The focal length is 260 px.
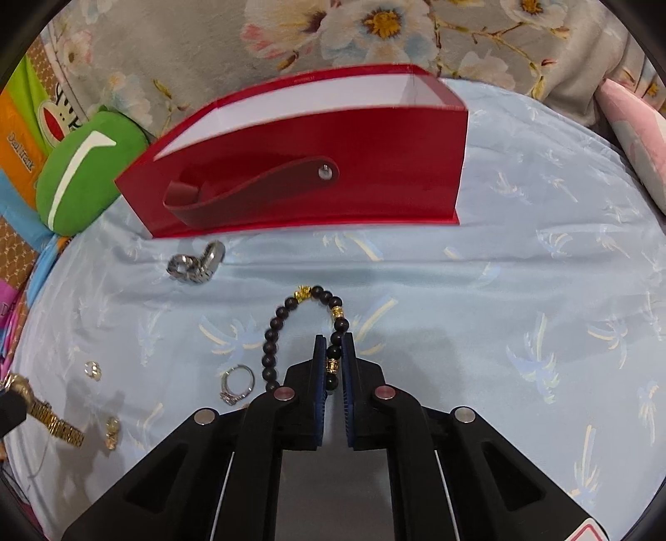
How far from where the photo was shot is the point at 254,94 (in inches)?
12.24

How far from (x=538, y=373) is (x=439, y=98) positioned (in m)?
0.229

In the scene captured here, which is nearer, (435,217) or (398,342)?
(398,342)

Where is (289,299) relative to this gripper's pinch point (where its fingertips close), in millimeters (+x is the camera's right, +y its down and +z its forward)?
(-29, -24, 28)

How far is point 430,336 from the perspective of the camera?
0.429 ft

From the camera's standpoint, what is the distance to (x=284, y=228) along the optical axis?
0.669 ft

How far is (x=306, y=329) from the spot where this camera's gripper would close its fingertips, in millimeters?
26

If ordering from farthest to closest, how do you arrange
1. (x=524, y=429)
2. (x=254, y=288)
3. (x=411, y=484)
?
(x=254, y=288) → (x=524, y=429) → (x=411, y=484)

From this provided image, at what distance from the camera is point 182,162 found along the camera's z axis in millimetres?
165

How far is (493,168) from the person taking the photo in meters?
0.224

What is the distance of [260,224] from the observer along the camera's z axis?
0.211 meters

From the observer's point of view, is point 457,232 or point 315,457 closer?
point 315,457

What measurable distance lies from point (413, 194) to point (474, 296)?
0.083 meters

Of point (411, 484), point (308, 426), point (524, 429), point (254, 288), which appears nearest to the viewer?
point (411, 484)

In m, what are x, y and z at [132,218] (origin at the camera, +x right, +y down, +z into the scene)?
(-0.319, -0.097, 0.308)

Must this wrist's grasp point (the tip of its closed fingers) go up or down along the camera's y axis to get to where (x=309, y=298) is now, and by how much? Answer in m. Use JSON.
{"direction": "up", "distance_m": 0.025}

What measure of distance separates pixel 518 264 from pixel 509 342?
0.200ft

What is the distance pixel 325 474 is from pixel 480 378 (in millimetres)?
90

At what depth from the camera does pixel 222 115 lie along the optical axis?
0.337 m

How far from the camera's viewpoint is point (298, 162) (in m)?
0.158

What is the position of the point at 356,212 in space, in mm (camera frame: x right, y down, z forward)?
(17, -52, 191)

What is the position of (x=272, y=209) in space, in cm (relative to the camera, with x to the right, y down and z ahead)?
(-4.9, -5.6, 19.6)

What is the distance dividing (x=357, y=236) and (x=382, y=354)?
0.296ft

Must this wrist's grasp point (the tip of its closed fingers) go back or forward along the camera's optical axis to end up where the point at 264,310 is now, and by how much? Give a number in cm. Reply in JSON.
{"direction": "forward", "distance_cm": 3.1}

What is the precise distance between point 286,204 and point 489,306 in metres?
0.160

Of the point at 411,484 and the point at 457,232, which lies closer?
the point at 411,484

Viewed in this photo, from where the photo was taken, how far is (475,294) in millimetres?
139
